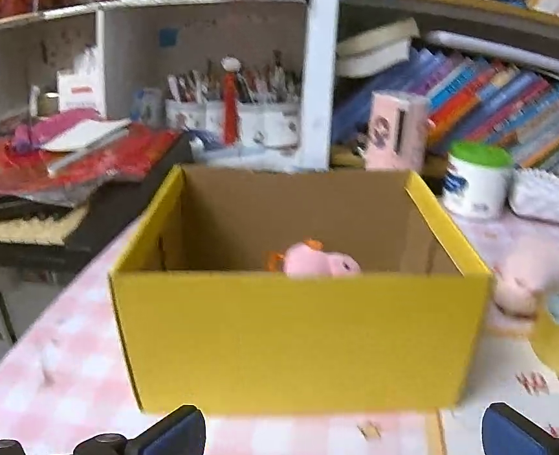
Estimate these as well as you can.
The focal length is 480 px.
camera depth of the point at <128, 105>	92.5 cm.
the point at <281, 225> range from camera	48.9 cm.
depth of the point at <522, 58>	69.5 cm.
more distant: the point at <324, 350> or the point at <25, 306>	The point at <25, 306>.
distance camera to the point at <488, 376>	35.8 cm.
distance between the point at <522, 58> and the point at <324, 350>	65.3 cm.
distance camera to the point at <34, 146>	73.1 cm.
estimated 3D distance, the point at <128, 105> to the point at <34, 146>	24.4 cm.
